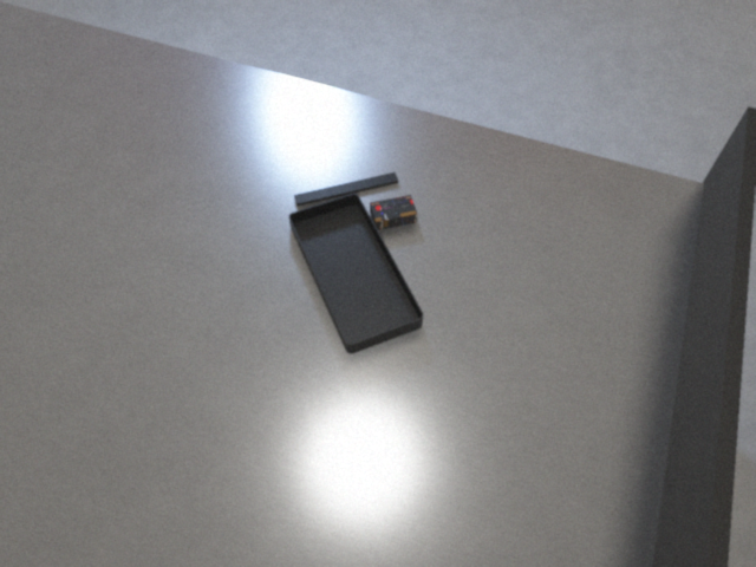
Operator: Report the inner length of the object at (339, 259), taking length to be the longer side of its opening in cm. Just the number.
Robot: 27
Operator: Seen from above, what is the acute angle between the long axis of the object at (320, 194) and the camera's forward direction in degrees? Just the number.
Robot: 72
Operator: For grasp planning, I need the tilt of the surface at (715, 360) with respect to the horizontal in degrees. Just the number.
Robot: 90
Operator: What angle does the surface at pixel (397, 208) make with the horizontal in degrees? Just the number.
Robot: 0
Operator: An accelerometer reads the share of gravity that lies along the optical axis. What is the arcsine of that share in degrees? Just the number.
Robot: 56
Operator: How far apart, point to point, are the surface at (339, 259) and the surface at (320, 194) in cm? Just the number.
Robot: 14
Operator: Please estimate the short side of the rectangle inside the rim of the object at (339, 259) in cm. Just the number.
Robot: 12
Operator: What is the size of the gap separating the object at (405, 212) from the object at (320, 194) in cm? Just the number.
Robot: 5
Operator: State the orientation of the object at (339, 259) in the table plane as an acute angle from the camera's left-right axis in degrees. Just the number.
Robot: 67
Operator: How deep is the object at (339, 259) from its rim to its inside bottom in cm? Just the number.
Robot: 3
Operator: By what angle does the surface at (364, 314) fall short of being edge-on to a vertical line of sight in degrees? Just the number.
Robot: 90
